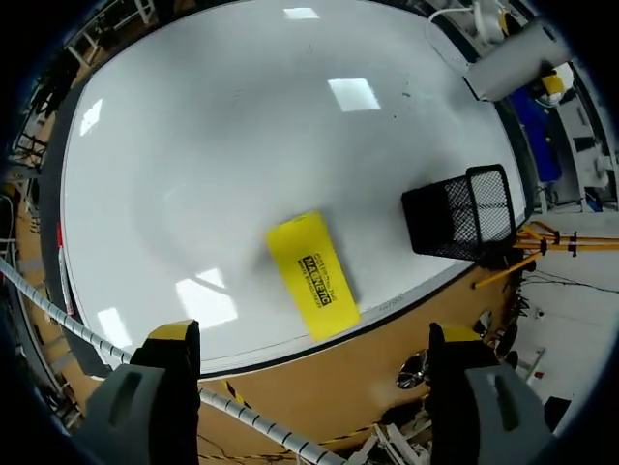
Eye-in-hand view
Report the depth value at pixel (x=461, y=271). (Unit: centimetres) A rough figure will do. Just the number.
23
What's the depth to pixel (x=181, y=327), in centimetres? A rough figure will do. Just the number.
8
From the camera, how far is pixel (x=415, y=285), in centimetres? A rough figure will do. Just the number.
21
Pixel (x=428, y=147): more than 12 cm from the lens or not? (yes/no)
yes
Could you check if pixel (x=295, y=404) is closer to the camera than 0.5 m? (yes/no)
no
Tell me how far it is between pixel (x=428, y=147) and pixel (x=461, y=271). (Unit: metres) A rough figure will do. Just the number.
0.18
